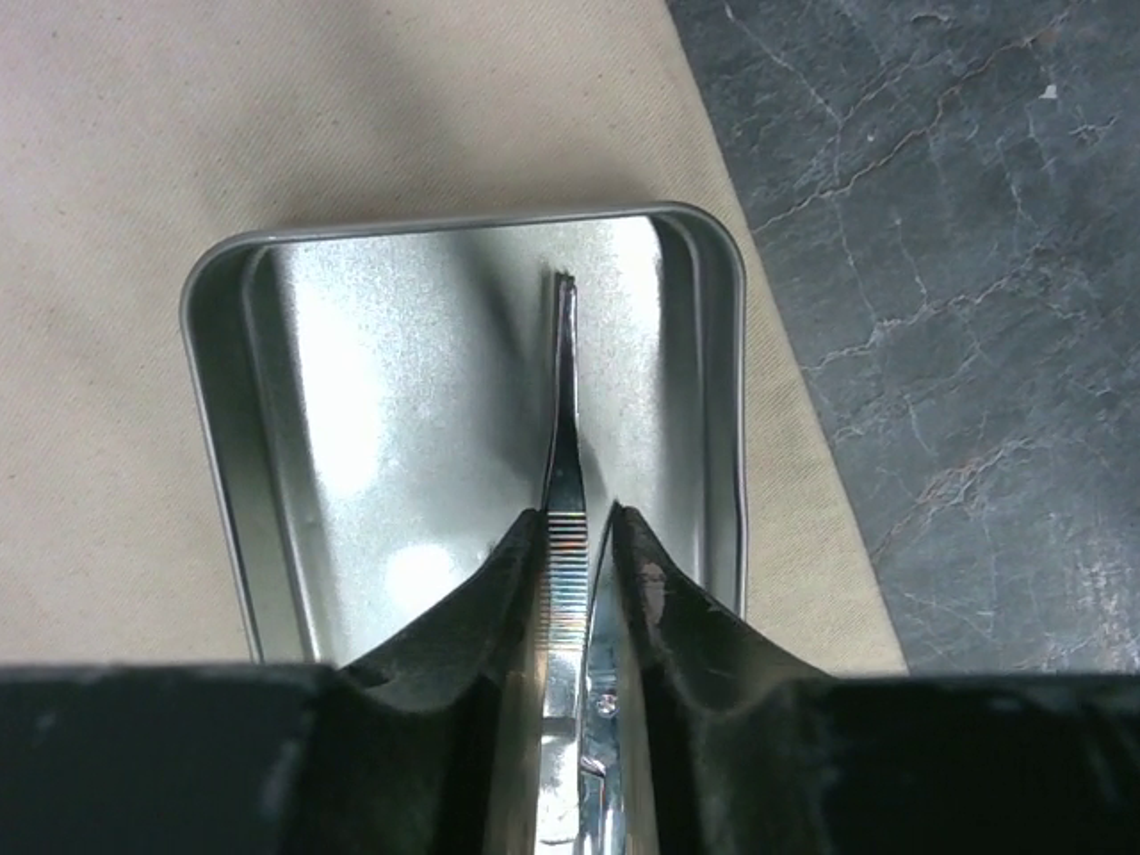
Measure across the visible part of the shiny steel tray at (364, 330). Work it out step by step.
True span ≈ 10.1 cm
Edge pixels: (211, 453), (739, 417)
Span in pixels = √((739 - 211)² + (453 - 417)²) = 529 px
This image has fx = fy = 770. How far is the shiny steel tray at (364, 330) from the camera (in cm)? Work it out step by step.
Distance = focal length × true span / span in pixels = 770 × 10.1 / 529 = 14.7 cm
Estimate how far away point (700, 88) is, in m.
0.142
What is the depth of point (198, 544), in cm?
15.5
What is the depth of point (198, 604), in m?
0.159
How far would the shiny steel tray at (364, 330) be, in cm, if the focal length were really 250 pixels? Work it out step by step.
Distance = focal length × true span / span in pixels = 250 × 10.1 / 529 = 4.8 cm
